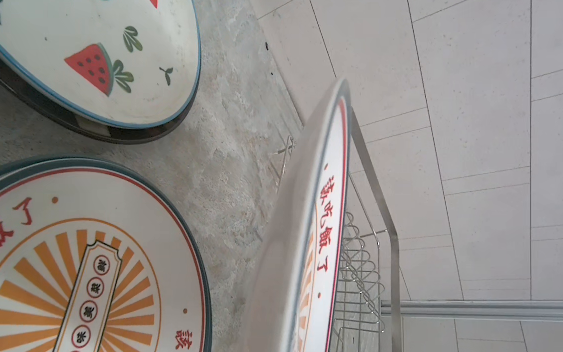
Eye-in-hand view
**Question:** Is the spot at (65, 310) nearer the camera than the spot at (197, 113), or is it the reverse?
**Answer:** the spot at (65, 310)

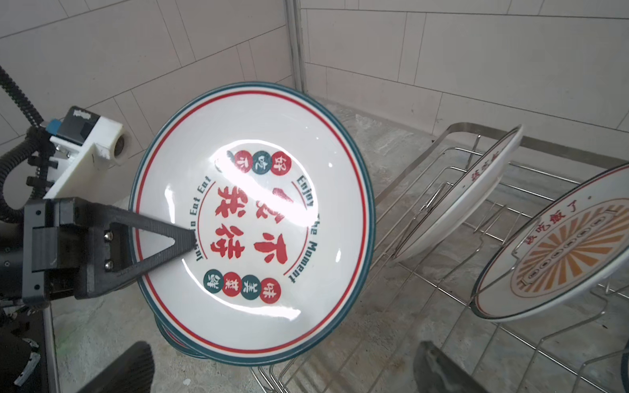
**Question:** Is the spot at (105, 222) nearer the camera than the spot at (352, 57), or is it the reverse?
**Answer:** the spot at (105, 222)

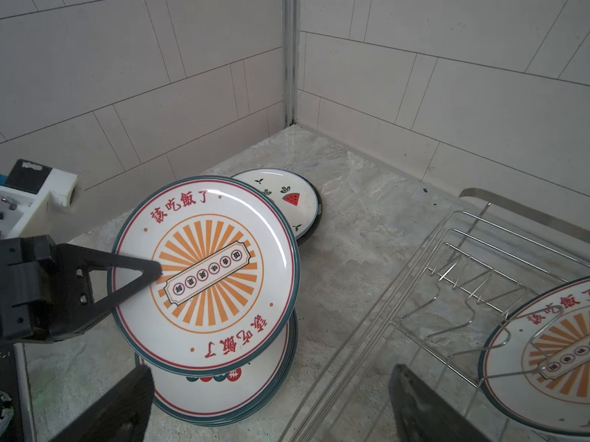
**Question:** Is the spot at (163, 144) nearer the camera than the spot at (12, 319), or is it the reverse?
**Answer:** the spot at (12, 319)

